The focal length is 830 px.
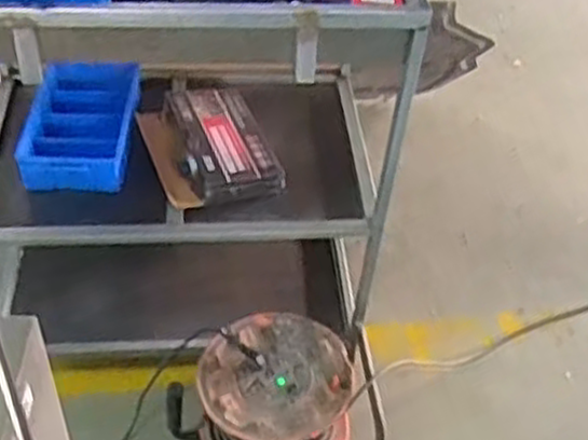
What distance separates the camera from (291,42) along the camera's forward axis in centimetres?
130.8

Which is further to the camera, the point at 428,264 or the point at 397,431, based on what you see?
the point at 428,264

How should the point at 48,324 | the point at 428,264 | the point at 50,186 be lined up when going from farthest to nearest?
the point at 428,264
the point at 48,324
the point at 50,186

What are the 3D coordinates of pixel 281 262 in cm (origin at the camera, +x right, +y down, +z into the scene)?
(-3.2, 10.5, 206.1)

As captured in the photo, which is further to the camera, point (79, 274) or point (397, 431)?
point (79, 274)

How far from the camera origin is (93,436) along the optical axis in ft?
5.624

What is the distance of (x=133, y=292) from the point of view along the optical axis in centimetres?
204.8

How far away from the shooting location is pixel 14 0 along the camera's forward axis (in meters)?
1.223

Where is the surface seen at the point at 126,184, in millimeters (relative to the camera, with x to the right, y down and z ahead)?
(-344, -72, 1703)

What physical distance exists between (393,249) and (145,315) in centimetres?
70.8

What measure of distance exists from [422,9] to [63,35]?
0.573 m

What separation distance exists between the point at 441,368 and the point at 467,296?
0.891 feet

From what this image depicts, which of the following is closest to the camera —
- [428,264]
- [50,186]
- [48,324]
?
[50,186]

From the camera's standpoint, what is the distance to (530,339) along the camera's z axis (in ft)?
6.605

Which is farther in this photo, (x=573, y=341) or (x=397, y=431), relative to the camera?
(x=573, y=341)

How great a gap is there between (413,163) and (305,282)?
61.4cm

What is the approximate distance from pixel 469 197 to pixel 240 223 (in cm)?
92.4

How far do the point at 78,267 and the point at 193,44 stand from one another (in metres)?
0.891

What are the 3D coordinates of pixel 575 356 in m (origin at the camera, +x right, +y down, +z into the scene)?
(0.670, 0.324, 1.983)

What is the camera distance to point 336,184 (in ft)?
5.740

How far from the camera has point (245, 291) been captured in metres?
2.032

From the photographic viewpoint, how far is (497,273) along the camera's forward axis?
7.124 ft

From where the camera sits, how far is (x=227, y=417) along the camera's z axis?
1.603m
